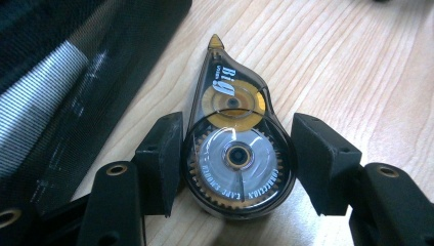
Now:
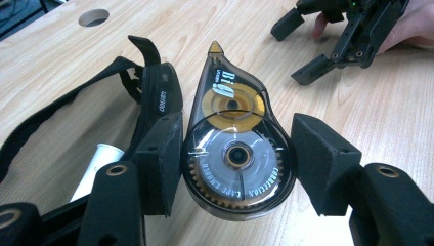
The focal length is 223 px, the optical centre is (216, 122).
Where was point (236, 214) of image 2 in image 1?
moved
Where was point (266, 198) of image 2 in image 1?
moved
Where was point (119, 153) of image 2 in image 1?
[73, 53]
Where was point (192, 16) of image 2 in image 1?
out of view
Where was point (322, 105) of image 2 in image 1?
[409, 32]
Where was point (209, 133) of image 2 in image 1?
moved
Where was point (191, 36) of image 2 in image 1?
out of view
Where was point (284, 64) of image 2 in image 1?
out of view
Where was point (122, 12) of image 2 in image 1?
out of view
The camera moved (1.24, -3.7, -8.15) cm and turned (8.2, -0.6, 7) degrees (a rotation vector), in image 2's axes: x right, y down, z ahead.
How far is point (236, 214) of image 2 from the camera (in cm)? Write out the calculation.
In image 1: it moved, so can't triangulate
Estimated depth: about 8.4 cm
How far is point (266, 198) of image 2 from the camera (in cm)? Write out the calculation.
In image 1: it moved, so can't triangulate
Estimated depth: about 8.6 cm
